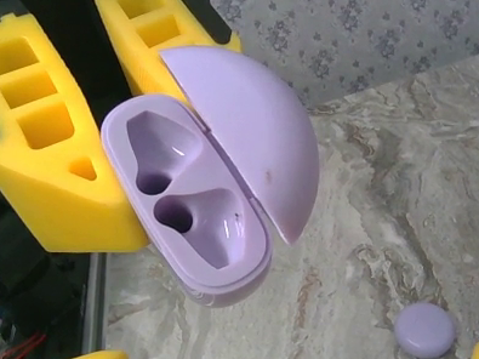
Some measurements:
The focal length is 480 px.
Suppose the fingers open to 34 millimetres. Is the lavender disc narrow enough to slip between them? Return a boolean.
=> False
Must the lavender disc go left or right to be in the horizontal centre of the picture?
=> Left
